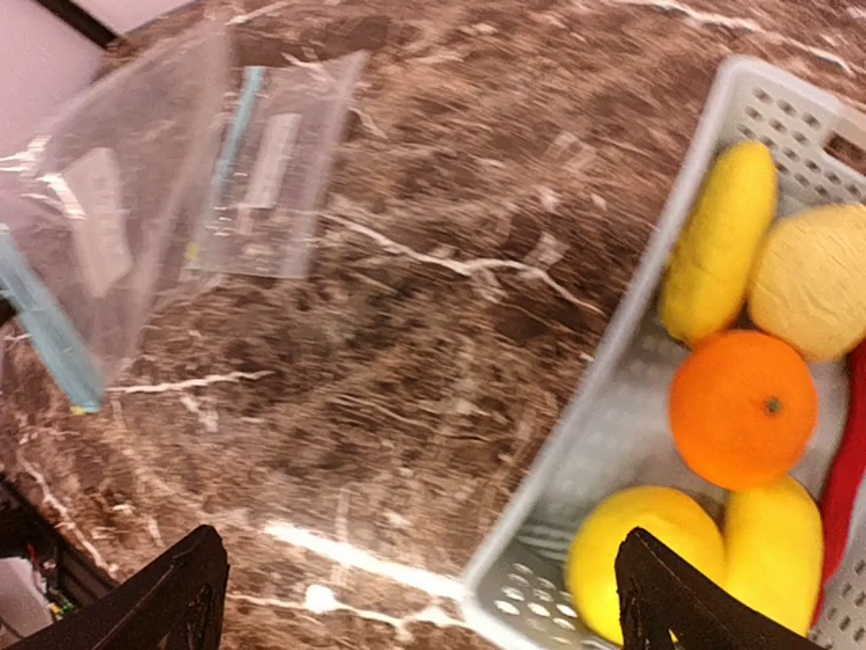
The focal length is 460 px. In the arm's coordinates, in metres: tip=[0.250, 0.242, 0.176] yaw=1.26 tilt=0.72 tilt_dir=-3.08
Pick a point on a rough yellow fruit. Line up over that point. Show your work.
Rough yellow fruit: at (807, 297)
Going straight down, the gripper lands at: (514, 477)
Offset right in the picture: about 0.147 m
Offset up in the picture: about 0.075 m
Picture right, in the arm's axes = (cos(yaw), sin(yaw)) = (cos(1.26), sin(1.26)) = (0.306, 0.952)
Picture up, in the arm's axes = (-sin(yaw), cos(yaw)) = (-0.952, 0.306)
Move = offset right * picture right + offset up * picture up = 0.147 * (0.306, 0.952) + 0.075 * (-0.952, 0.306) = (-0.026, 0.163) m
Target = tip + move = (0.250, 0.242) + (-0.026, 0.163) = (0.224, 0.405) m
Length of the move = sqrt((-0.026)^2 + 0.163^2) = 0.165 m
Lined up to begin with (within 0.02 m)? 0.165 >= 0.02, so no
